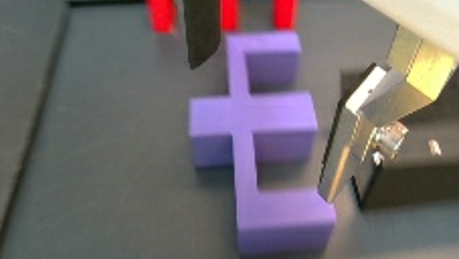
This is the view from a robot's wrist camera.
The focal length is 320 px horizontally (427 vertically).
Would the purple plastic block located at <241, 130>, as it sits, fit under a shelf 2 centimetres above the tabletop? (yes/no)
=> no
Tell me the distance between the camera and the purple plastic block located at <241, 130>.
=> about 24.6 centimetres
